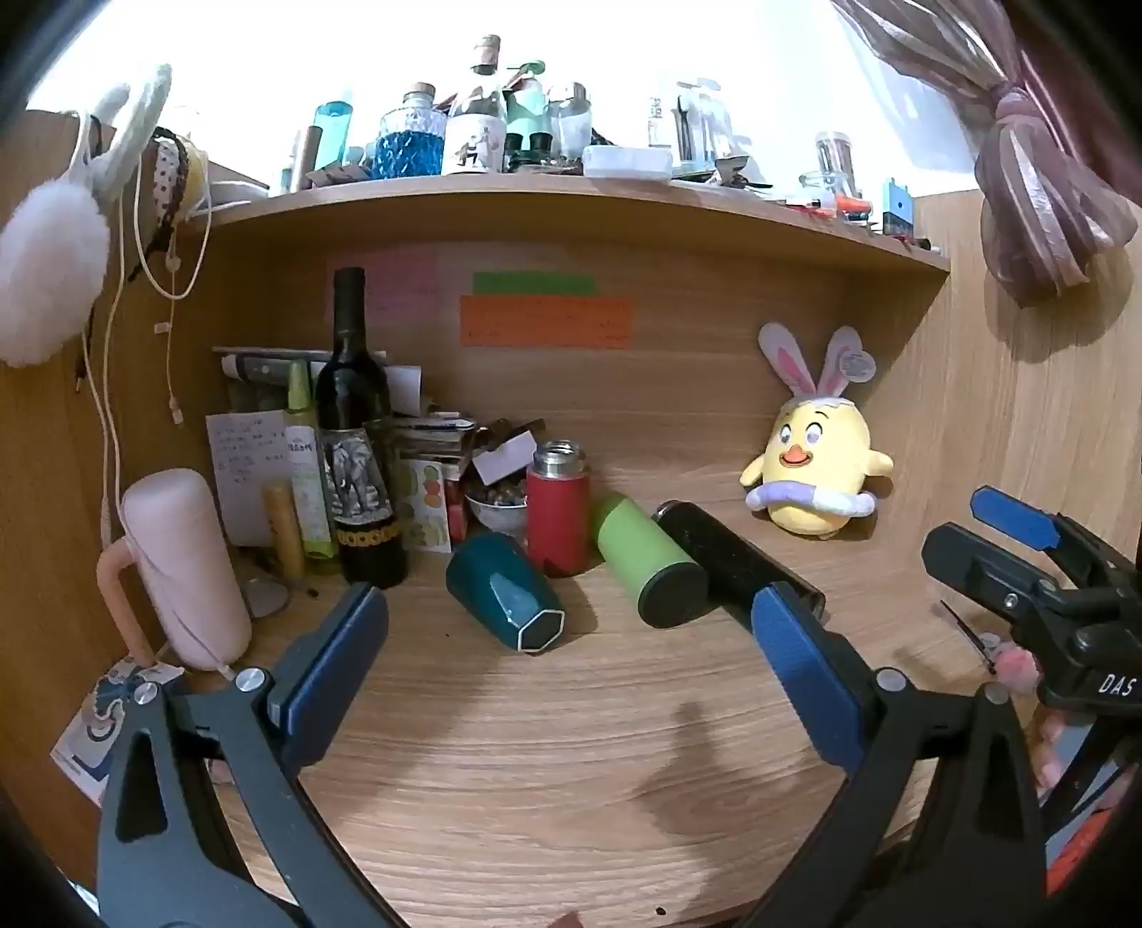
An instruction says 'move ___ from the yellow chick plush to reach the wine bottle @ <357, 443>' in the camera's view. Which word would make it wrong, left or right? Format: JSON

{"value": "right"}

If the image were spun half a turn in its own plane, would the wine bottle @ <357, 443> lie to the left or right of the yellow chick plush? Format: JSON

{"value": "right"}

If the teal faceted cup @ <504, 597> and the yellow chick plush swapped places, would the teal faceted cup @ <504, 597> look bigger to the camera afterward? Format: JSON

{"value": "no"}

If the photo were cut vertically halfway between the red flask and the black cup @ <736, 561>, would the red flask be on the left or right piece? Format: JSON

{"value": "left"}

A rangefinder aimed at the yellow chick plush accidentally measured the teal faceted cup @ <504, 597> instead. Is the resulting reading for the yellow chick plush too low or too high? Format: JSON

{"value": "too low"}

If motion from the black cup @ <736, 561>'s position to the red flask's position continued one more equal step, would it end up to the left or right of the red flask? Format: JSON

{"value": "left"}

